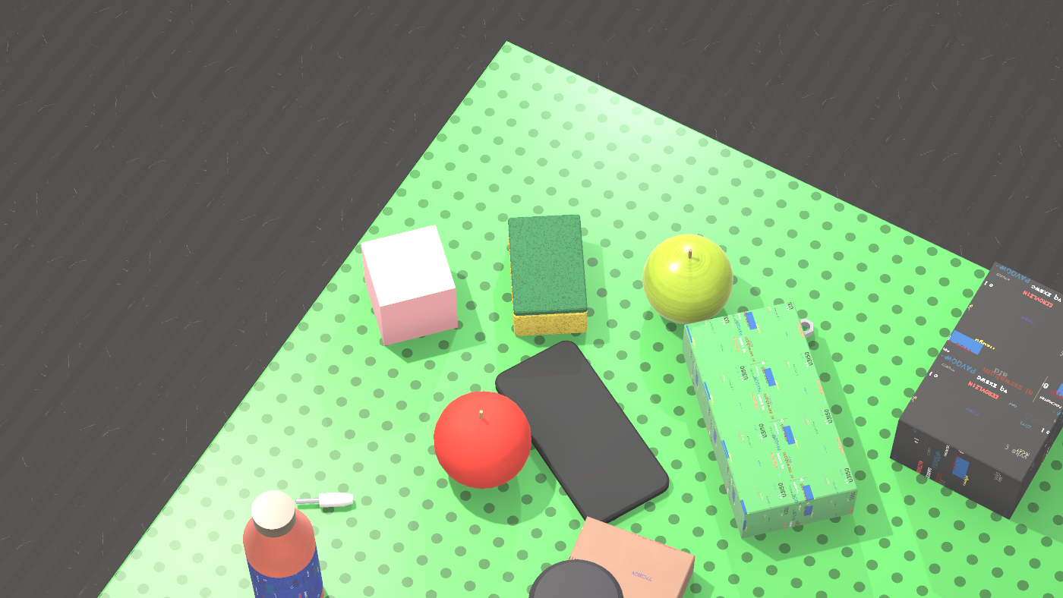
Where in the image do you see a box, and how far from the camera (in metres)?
(768, 420), 2.000 metres

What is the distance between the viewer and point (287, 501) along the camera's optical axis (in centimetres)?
185.6

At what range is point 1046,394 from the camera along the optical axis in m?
1.985

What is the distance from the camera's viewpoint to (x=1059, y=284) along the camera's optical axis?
289.2 centimetres

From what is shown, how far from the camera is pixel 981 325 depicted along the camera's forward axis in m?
2.015

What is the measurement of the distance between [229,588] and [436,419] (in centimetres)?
20.6

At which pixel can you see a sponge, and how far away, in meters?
[547,275], 2.070 meters

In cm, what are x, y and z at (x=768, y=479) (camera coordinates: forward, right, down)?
(197.4, 17.4, 13.3)

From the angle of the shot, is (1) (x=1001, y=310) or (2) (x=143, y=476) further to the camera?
(2) (x=143, y=476)

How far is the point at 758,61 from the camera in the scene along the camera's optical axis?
3.047 meters

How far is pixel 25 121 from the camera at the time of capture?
9.876ft

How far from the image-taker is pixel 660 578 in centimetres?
194.9

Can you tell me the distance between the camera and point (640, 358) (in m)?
2.075

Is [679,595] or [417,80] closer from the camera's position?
[679,595]

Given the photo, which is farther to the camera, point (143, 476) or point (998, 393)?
point (143, 476)

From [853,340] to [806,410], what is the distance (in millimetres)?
103

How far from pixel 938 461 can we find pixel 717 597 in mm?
193

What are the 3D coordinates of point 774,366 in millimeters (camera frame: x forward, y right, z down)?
(2024, 183, 51)

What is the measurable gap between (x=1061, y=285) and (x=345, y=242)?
30.55 inches
